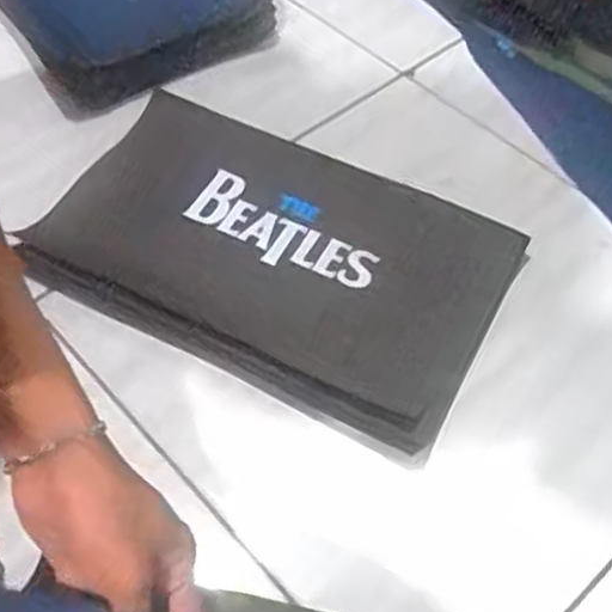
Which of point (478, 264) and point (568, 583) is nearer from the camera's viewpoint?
point (568, 583)

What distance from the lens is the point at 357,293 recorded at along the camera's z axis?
2.008ft

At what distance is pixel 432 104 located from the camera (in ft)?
2.566

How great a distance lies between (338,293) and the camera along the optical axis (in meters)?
0.611

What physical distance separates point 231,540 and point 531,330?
0.894ft

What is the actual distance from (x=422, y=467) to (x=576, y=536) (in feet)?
0.338

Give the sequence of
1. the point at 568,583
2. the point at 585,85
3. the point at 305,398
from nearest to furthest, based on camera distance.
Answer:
the point at 568,583 < the point at 305,398 < the point at 585,85

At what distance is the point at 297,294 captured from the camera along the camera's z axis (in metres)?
0.611

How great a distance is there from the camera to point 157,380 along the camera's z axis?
0.569 meters

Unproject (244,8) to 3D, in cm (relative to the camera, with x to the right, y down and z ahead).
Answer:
(-5.9, -28.7, 79.6)

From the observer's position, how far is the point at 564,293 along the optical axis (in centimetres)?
63.7

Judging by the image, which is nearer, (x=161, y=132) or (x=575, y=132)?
(x=161, y=132)

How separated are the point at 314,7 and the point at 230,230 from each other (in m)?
0.327

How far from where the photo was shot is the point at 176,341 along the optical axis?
23.11 inches

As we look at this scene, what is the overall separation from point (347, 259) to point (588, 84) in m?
0.334

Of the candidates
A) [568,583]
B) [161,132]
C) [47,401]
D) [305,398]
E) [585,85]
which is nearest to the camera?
[47,401]

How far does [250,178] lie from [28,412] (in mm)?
331

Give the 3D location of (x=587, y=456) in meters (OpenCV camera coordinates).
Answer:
(0.187, 0.100, 0.557)

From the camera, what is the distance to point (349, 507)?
20.59 inches

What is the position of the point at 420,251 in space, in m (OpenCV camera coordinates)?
(0.086, -0.041, 0.629)

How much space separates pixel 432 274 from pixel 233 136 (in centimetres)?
21.8

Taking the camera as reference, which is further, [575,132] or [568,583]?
[575,132]

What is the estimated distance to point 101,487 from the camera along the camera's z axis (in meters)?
0.401
